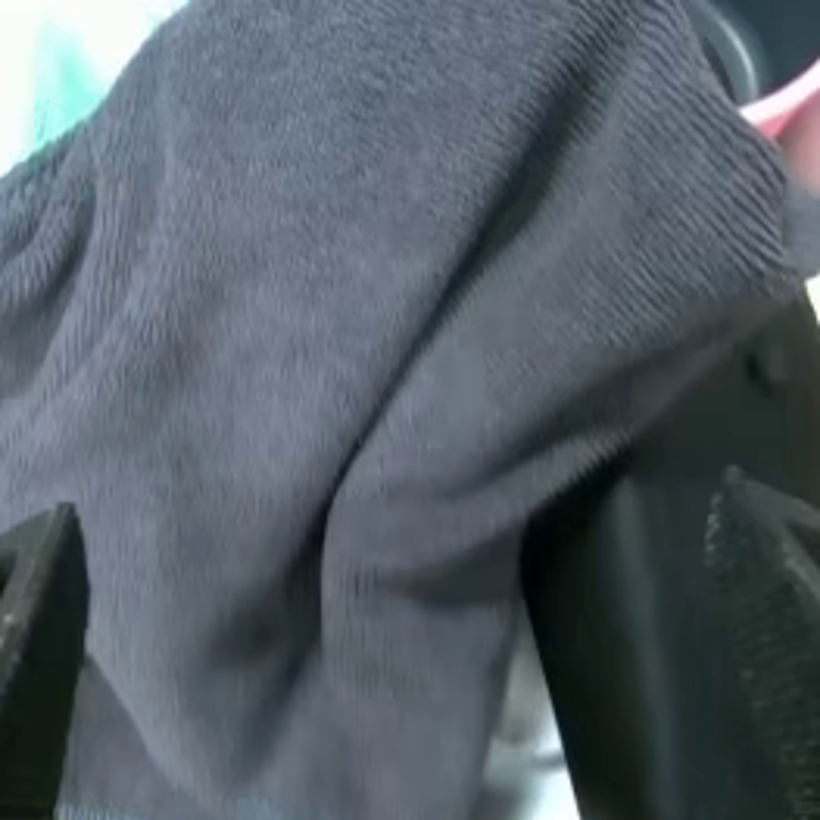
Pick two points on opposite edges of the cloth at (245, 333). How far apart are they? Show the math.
True span ≈ 10.5 cm
Endpoints: (0, 183), (534, 511)
Span in pixels = √((534 - 0)² + (511 - 183)²) = 627 px
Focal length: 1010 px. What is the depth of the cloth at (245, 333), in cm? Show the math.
Depth = focal length × true span / span in pixels = 1010 × 10.5 / 627 = 16.9 cm
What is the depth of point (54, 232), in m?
0.167
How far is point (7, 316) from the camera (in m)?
0.172
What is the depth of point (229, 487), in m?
0.167
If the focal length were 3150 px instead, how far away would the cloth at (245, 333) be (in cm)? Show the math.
Depth = focal length × true span / span in pixels = 3150 × 10.5 / 627 = 52.8 cm
